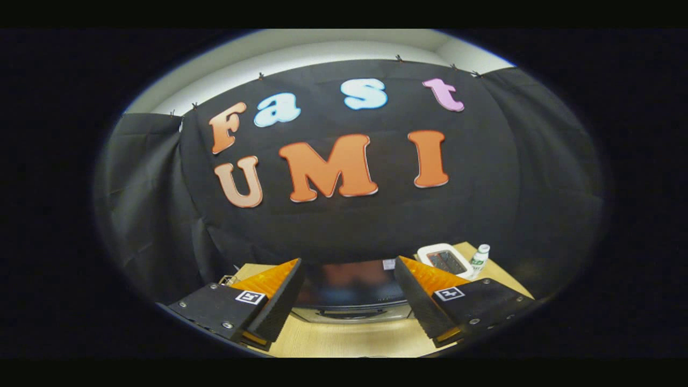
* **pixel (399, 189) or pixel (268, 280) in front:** pixel (268, 280)
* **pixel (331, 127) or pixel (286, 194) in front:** pixel (331, 127)
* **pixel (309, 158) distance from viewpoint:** 73.4 cm
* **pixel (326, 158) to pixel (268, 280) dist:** 68.3 cm
